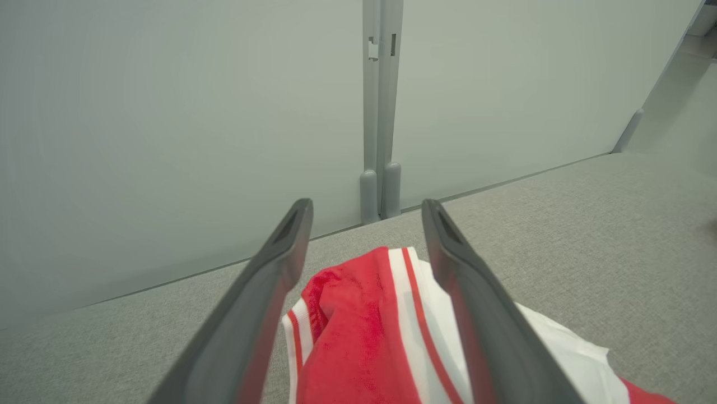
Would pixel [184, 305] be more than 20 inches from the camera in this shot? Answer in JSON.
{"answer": false}

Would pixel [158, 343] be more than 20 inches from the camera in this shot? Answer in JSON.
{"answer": false}

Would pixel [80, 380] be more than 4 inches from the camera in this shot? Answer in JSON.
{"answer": true}

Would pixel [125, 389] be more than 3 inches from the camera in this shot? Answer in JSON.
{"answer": true}

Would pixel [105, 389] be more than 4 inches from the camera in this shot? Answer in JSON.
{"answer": true}

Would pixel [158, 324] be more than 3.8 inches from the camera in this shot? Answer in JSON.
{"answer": true}

